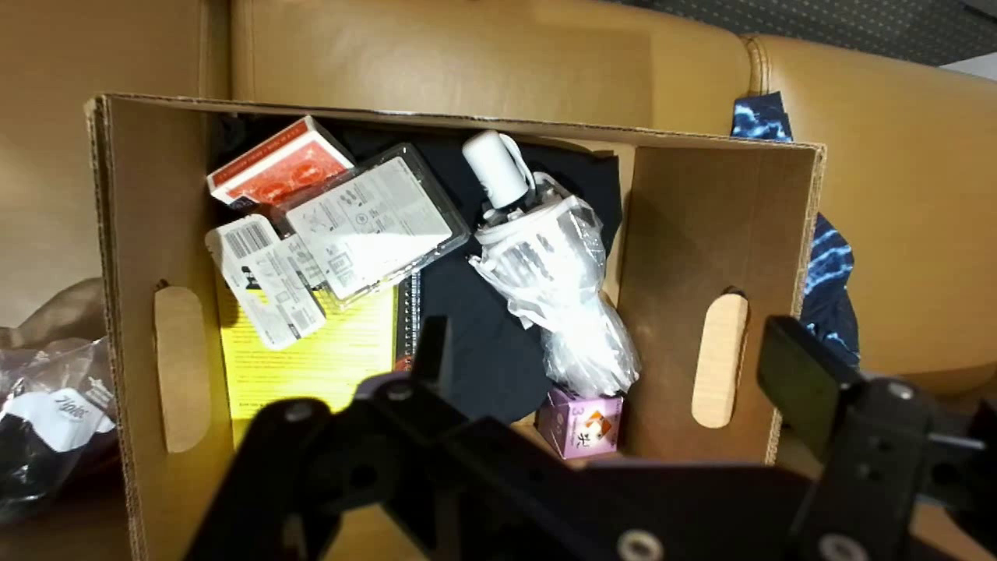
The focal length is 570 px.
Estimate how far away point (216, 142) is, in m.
0.45
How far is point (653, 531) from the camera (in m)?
0.07
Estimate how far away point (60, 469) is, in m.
0.44
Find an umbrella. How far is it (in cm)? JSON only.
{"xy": [553, 288], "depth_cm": 50.2}
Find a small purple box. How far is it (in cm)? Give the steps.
Location: (583, 425)
Edge pixels: (537, 420), (619, 431)
Size in pixels = sqrt((619 - 537)^2 + (431 - 420)^2) = 83 px
Actual size ≈ 8.1 cm
Depth = focal length * actual size / size in pixels = 570 * 8.1 / 83 = 55.6 cm
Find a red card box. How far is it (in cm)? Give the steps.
Location: (285, 167)
Edge pixels: (225, 203), (333, 138)
Size in pixels = sqrt((333 - 225)^2 + (203 - 138)^2) = 126 px
Actual size ≈ 9.9 cm
Depth = focal length * actual size / size in pixels = 570 * 9.9 / 126 = 44.8 cm
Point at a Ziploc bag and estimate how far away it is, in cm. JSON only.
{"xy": [61, 428], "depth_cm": 42.4}
